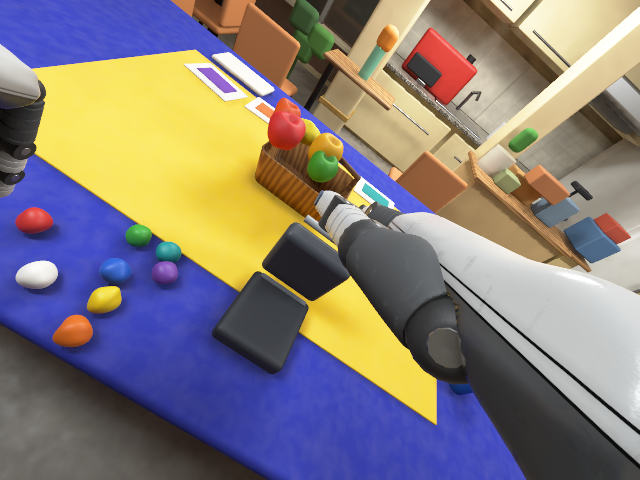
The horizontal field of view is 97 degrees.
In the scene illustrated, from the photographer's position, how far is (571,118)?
12.431 ft

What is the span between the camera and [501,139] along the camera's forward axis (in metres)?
2.675

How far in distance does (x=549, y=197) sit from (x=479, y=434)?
2328 mm

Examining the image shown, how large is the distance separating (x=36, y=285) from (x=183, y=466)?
95.8 centimetres

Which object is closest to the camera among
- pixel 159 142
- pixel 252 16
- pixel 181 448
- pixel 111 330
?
pixel 111 330

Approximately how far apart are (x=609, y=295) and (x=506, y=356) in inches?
1.06

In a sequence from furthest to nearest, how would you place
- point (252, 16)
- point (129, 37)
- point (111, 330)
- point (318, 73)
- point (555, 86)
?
point (318, 73), point (555, 86), point (252, 16), point (129, 37), point (111, 330)

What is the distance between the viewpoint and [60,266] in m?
0.631

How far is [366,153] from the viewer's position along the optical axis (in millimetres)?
3806

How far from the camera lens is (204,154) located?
3.498 ft

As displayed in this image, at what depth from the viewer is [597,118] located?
3806mm

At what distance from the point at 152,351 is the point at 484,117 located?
4.866 m

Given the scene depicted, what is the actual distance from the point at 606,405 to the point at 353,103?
10.673ft

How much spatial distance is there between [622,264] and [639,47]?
2.096 metres

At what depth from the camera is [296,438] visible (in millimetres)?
685

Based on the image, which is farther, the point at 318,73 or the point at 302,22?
the point at 318,73

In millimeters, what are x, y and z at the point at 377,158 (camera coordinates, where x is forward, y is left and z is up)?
(3909, -798, 1131)

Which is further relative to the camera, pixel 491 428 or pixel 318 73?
pixel 318 73

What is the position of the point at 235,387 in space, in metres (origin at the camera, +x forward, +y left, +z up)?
(0.678, 0.203, -0.355)

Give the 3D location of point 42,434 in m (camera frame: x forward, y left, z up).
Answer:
(0.961, 0.946, -0.663)

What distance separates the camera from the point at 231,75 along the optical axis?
60.59 inches

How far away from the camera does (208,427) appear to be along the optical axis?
23.88 inches

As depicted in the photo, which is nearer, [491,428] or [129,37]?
[491,428]
